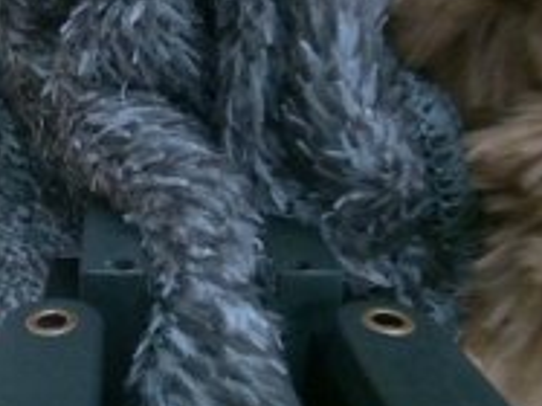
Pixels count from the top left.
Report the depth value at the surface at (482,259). 107 mm
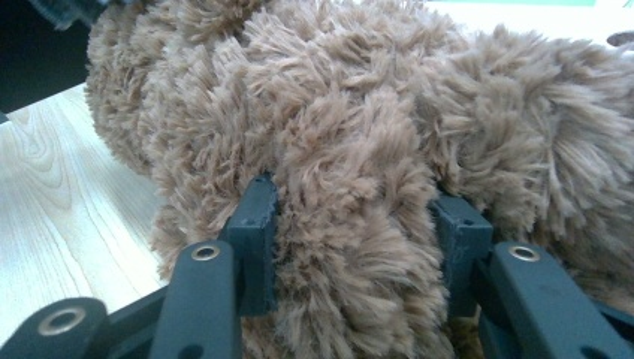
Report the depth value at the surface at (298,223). 79 mm
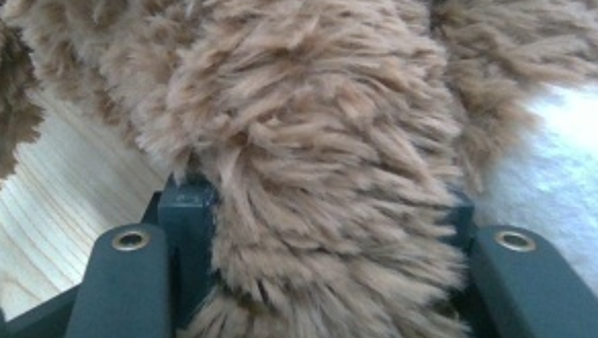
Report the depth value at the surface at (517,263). 70 mm
